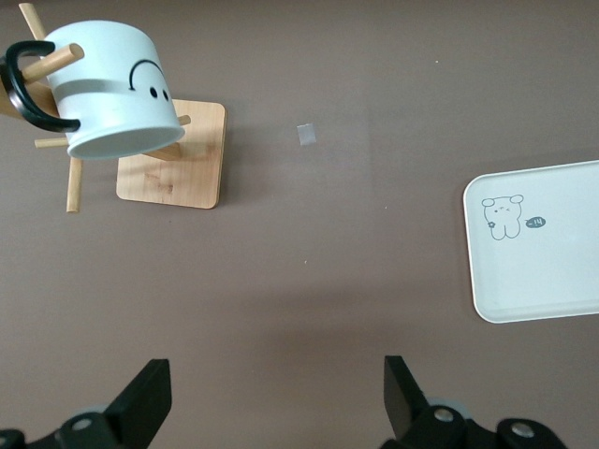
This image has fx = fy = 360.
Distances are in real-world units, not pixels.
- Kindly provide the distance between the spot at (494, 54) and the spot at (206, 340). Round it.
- ~61cm
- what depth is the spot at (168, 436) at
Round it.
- ~58cm
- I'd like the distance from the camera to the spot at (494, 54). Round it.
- ~52cm
